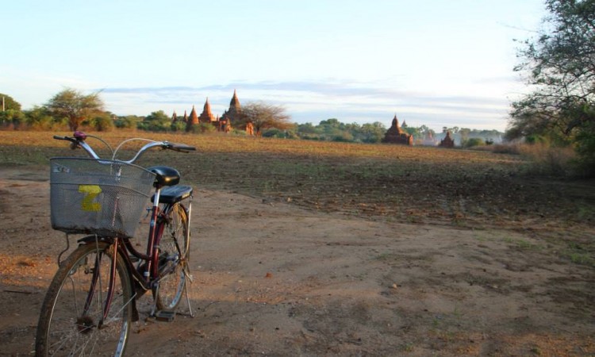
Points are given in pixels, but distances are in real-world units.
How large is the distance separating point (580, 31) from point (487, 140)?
60618 mm

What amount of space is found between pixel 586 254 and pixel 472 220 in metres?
2.33

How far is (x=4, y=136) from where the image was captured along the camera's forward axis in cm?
2939

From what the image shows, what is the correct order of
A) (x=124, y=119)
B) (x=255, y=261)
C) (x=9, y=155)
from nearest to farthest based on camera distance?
(x=255, y=261) < (x=9, y=155) < (x=124, y=119)

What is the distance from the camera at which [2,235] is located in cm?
567

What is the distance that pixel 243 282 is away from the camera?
14.7 feet

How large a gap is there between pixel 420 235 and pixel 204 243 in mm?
2751

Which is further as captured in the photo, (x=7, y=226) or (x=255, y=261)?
(x=7, y=226)

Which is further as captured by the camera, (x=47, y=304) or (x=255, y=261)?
(x=255, y=261)

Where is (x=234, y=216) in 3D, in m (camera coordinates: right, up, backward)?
(-0.90, -0.54, -7.43)

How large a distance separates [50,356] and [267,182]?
9.81 meters

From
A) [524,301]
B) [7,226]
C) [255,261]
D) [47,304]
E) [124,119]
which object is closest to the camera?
[47,304]

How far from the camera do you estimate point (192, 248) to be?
5457 mm

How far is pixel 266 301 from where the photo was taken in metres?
4.02

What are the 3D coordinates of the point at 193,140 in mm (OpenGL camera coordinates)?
(-7256, 2697, -36500)

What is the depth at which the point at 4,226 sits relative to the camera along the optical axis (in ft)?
19.9

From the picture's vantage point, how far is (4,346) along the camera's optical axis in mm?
3090

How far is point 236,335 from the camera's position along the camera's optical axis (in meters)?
3.39

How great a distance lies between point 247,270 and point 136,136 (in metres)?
37.6

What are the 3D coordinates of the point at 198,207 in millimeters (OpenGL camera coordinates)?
(-1515, -444, -7988)

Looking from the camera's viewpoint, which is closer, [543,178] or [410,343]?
[410,343]

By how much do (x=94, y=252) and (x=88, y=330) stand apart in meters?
0.44

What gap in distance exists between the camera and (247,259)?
5.19 m
